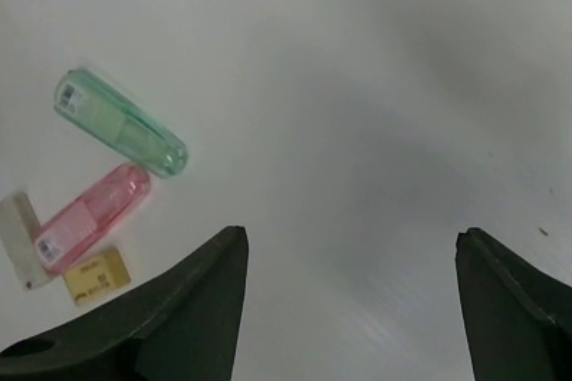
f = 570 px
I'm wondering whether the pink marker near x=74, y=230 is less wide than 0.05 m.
yes
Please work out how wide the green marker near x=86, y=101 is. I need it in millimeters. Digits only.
24
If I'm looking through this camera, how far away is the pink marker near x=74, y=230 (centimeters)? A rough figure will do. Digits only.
31
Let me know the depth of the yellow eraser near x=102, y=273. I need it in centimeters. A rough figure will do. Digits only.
31
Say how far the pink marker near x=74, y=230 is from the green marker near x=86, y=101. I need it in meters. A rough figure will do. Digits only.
0.07
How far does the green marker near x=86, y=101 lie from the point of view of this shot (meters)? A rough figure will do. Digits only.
0.30
